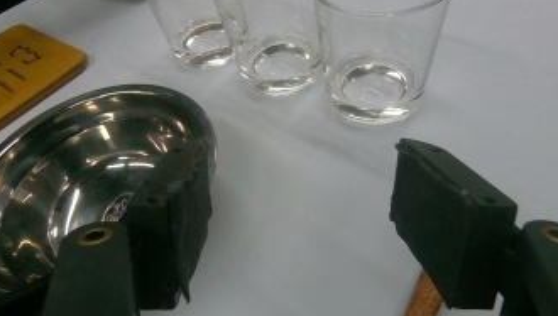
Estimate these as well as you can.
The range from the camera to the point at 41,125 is 21.3 centimeters.
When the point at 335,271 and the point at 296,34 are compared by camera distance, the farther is the point at 296,34.
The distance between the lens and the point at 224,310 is 18.1 centimeters.
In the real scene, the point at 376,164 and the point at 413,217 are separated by 13.2 centimeters, point to point.
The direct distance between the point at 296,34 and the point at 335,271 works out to 14.4 centimeters.
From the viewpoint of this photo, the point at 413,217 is 9.3 centimeters away.
